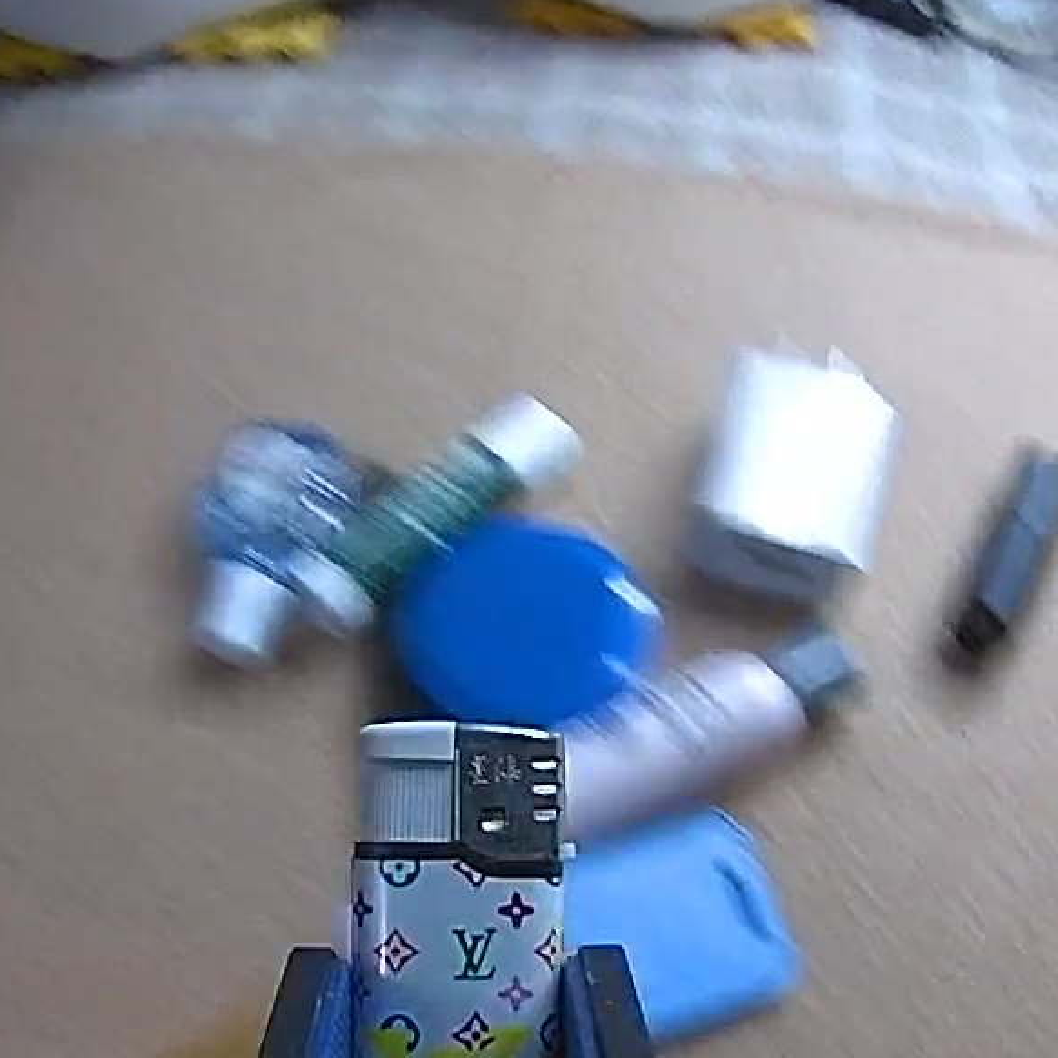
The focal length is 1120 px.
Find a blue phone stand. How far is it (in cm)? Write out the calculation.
Position in the image: (686, 922)
Opposite edges: (638, 829), (715, 1031)
Size in pixels = sqrt((715 - 638)^2 + (1031 - 829)^2) = 216 px
Real size: about 4.0 cm
Depth = focal length * real size / size in pixels = 1120 * 4.0 / 216 = 20.7 cm
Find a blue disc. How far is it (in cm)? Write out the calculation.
Position in the image: (526, 631)
Opposite edges: (387, 609), (660, 631)
Size in pixels = sqrt((660 - 387)^2 + (631 - 609)^2) = 274 px
Real size: about 5.4 cm
Depth = focal length * real size / size in pixels = 1120 * 5.4 / 274 = 22.1 cm
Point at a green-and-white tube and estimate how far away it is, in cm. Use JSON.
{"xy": [449, 504], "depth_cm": 23.1}
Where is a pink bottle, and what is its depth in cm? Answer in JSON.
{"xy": [722, 731], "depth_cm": 20.1}
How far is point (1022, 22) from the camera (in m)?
0.34
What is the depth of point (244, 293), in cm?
28.8
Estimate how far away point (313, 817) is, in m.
0.22
